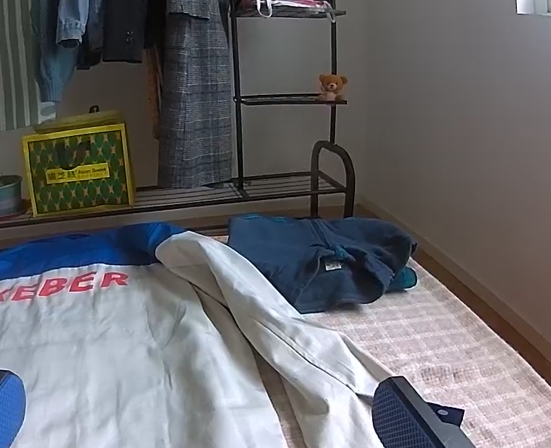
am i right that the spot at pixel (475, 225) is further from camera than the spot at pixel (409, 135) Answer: Nope
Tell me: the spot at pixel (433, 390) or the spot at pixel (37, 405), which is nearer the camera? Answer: The spot at pixel (37, 405)
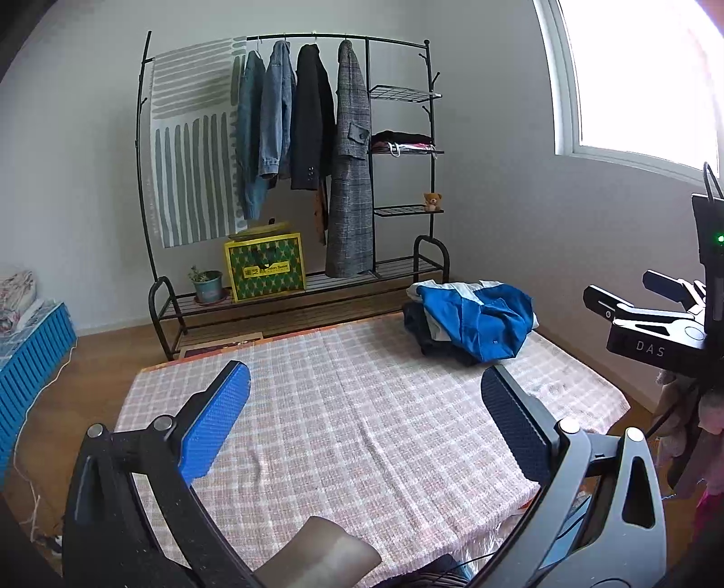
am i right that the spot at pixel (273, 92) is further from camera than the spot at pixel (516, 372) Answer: Yep
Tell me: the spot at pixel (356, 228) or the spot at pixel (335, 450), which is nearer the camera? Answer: The spot at pixel (335, 450)
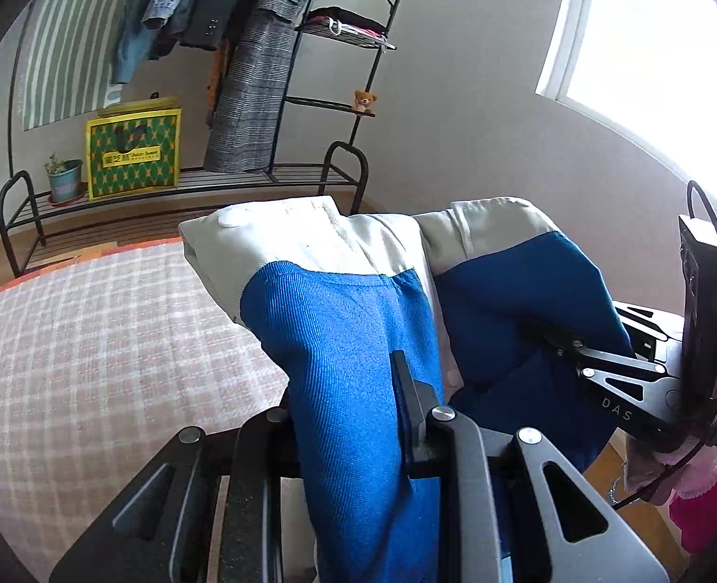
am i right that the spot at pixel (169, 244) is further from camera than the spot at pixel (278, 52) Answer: Nope
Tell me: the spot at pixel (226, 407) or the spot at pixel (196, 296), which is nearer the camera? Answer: The spot at pixel (226, 407)
